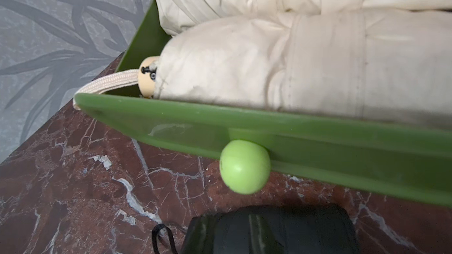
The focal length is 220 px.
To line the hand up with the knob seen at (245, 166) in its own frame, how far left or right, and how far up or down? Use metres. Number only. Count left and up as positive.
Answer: [-0.006, 0.021]
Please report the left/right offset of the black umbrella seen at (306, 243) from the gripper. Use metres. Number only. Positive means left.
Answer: -0.061
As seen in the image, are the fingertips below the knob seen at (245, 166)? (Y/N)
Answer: Y
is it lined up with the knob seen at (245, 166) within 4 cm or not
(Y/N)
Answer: Y
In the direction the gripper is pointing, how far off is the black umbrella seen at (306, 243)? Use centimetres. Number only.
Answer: 4.9
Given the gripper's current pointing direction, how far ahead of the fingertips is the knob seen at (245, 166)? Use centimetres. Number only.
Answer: 1.0
